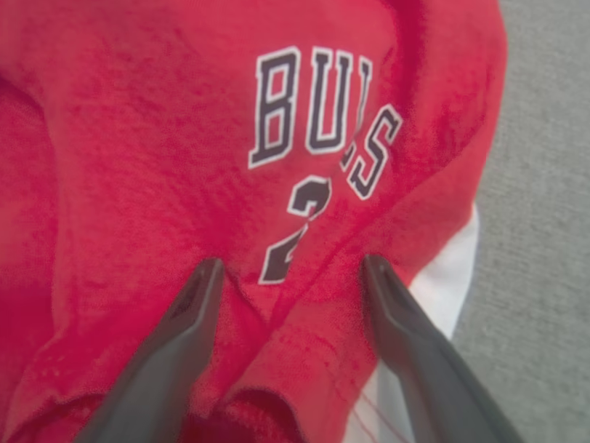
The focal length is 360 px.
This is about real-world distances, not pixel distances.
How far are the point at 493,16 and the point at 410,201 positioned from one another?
5.7cm

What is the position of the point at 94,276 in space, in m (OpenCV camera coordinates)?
(-0.048, 0.013, 0.085)

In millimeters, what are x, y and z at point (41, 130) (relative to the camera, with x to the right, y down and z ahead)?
(-66, -23, 91)

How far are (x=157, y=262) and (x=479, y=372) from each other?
89 mm

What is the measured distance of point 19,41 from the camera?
0.080 meters

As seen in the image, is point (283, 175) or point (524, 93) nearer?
point (283, 175)

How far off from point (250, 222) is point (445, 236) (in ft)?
0.178

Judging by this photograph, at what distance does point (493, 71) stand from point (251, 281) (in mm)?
88

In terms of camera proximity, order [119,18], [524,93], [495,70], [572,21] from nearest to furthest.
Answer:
1. [119,18]
2. [495,70]
3. [524,93]
4. [572,21]

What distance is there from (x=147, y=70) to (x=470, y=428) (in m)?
0.095

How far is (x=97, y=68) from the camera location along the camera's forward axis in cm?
8.1

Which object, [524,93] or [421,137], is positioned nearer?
[421,137]

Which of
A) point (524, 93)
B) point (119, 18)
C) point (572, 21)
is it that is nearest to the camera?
point (119, 18)

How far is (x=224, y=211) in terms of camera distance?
0.290 ft

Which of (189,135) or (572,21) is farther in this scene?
(572,21)

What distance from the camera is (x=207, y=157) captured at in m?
0.084

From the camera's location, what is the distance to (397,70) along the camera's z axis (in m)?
0.098

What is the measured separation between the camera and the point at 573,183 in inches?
4.81

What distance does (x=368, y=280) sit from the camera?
93 millimetres

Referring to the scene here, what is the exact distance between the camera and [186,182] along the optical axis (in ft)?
0.285

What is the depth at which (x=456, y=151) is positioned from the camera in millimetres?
100

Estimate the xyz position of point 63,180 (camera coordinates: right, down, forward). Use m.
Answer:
(-0.055, -0.010, 0.084)

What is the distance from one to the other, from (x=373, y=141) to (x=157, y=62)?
0.193ft
